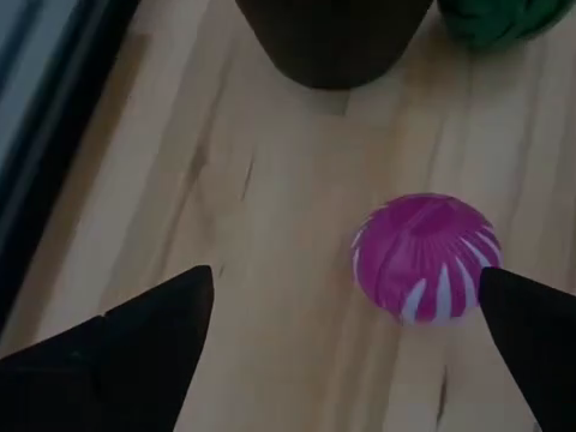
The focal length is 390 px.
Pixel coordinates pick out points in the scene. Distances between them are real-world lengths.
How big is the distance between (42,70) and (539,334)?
0.803ft

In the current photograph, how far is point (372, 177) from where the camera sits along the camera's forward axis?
0.609 feet

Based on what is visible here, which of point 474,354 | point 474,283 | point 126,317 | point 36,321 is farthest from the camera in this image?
point 36,321

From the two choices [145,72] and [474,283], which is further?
[145,72]

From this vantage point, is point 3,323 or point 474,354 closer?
point 474,354

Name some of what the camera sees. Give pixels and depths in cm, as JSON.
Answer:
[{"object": "ball", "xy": [426, 257], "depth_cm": 13.1}]

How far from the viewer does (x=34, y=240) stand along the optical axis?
0.196 m

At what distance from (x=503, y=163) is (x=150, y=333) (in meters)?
0.173

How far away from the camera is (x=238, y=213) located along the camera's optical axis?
18.9 centimetres

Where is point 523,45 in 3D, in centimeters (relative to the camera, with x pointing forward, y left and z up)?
(19.3, -12.2, 8.9)

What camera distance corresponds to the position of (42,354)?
2.53 inches

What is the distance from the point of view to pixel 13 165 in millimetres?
196

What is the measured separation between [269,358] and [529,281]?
0.118 m

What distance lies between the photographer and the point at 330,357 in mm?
169

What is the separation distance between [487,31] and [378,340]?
146 millimetres

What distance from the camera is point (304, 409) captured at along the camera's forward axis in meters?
0.166

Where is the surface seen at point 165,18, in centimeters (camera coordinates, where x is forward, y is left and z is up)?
(22.1, 6.8, 11.0)

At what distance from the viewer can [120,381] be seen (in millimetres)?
67
